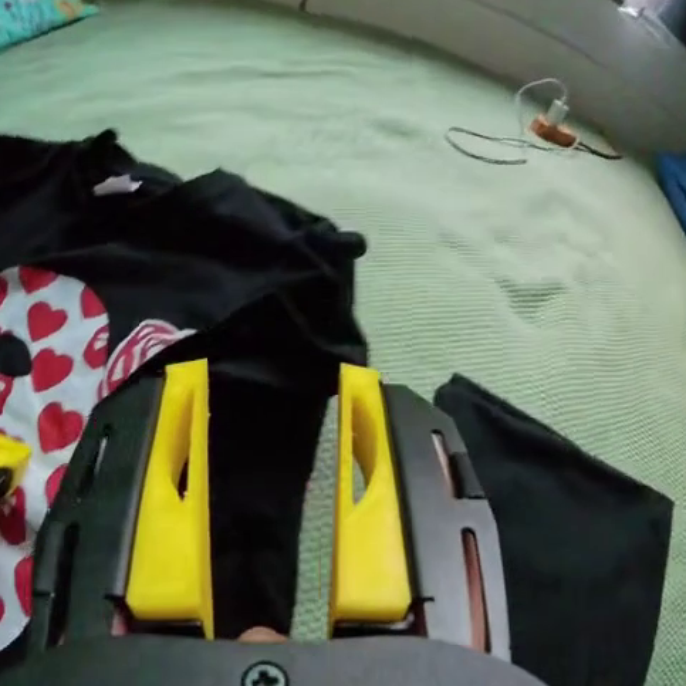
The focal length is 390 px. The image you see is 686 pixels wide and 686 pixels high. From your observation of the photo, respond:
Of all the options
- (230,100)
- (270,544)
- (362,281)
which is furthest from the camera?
(230,100)

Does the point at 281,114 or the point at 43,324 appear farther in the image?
the point at 281,114

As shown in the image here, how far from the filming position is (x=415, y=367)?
0.318m

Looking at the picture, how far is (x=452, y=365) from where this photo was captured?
32.9 centimetres

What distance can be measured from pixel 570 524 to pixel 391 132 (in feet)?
1.897

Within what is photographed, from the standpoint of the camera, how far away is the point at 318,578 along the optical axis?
208mm

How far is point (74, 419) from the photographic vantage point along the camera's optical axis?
0.743ft

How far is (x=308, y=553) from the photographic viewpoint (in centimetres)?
21.7

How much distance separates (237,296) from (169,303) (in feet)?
0.186

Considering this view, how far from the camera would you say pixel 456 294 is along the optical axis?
15.12 inches

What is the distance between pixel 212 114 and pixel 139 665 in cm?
61.7

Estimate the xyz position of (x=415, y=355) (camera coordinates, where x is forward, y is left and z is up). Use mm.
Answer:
(325, -60, -10)

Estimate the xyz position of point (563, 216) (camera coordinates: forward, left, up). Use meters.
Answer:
(0.574, -0.358, 0.205)

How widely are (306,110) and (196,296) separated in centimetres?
43.2

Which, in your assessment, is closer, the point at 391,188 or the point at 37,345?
the point at 37,345

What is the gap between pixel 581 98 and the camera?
1030 millimetres

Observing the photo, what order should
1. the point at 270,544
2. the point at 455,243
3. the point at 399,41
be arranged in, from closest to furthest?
the point at 270,544
the point at 455,243
the point at 399,41

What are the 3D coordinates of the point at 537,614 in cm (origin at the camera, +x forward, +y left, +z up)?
(21.7, -14.4, -18.1)

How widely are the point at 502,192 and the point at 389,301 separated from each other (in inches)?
13.57

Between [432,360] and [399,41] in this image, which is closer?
[432,360]

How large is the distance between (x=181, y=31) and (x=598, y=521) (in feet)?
3.841

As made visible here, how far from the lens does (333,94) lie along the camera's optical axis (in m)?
0.638

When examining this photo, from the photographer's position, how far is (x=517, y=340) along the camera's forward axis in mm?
372
